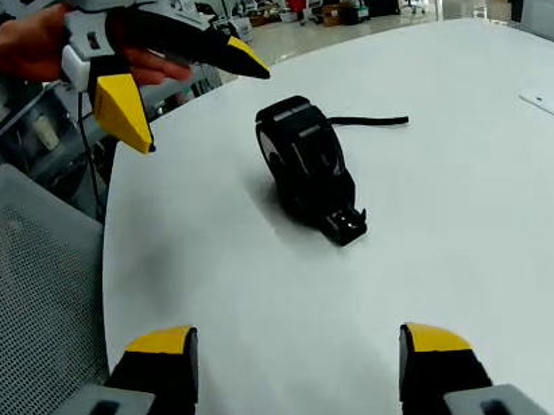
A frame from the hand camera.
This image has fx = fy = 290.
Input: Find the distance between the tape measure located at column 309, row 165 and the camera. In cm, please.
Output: The tape measure located at column 309, row 165 sits about 19.9 centimeters away.
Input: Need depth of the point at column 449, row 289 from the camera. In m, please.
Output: Close to 0.158 meters.
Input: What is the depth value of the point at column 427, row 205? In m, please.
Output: Its depth is about 0.210 meters.
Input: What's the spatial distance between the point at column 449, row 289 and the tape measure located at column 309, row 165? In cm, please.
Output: About 13.0 centimeters.
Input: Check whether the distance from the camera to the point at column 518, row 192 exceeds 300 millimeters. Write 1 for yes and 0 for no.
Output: 0
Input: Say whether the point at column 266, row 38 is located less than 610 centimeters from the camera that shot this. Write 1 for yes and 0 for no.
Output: 1
